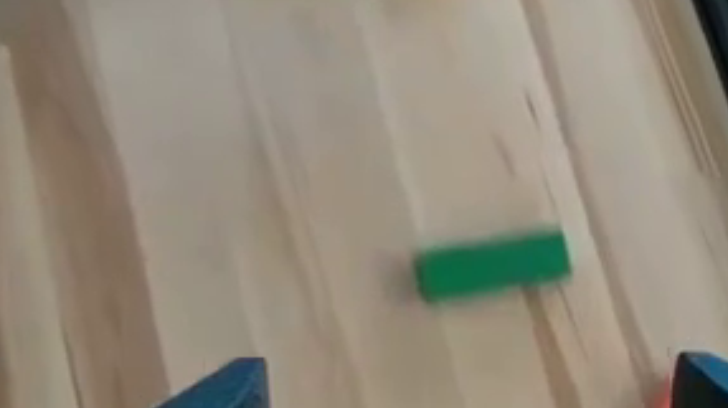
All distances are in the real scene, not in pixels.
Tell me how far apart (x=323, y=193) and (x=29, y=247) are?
14.6 centimetres

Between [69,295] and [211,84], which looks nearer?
[69,295]

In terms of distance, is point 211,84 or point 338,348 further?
point 211,84

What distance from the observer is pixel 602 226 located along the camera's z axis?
423 millimetres

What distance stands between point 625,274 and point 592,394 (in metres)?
0.06

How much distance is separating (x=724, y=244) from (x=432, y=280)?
158 millimetres

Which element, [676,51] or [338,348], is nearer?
[338,348]

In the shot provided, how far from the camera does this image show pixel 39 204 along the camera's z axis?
41.3cm

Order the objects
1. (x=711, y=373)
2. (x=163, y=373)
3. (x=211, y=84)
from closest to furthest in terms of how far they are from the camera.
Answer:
(x=711, y=373), (x=163, y=373), (x=211, y=84)

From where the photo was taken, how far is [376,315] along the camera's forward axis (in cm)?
40.7

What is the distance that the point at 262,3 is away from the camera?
0.45 metres

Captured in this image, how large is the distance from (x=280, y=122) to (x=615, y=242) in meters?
0.18

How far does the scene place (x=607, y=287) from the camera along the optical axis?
0.41 meters

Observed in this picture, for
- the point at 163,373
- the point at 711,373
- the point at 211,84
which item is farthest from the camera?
the point at 211,84

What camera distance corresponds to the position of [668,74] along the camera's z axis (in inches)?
17.52

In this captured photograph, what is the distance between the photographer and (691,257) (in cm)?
42.1

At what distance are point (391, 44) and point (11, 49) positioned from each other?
0.20m

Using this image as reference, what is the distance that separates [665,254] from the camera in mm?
421

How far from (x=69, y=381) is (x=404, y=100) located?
0.713ft

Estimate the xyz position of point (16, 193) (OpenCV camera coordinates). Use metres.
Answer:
(-0.171, -0.005, 0.414)

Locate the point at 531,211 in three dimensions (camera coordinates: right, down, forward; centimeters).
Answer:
(8.7, 0.4, 42.4)

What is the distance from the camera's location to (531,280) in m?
0.40

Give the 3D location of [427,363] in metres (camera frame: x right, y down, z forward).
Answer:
(0.032, 0.079, 0.403)
